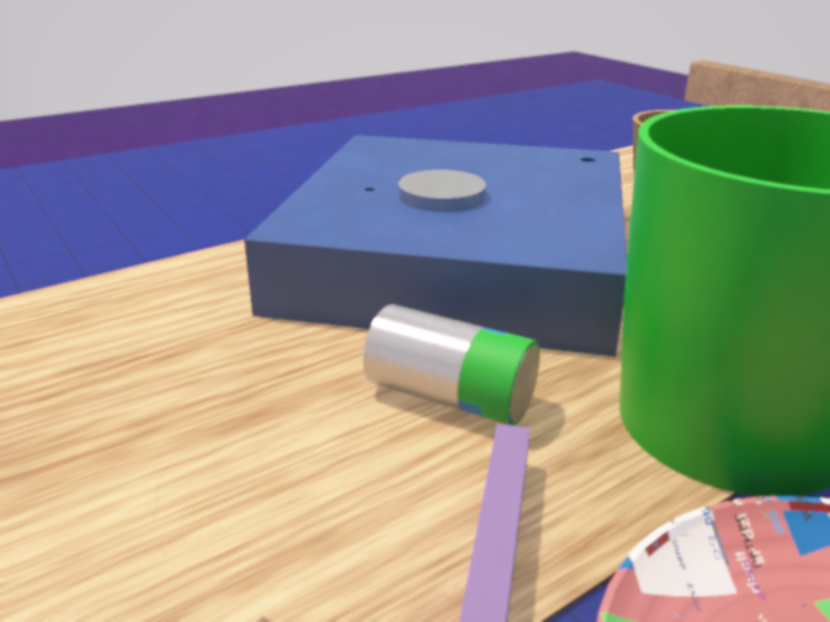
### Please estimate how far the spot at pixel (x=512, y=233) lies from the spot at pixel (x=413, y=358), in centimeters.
9.6

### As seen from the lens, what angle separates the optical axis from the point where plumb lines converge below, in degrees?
62

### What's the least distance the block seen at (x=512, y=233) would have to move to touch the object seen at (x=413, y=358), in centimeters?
2.3

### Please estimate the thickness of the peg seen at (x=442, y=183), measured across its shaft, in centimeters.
4.5

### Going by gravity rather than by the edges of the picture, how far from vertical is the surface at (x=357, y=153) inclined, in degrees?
90

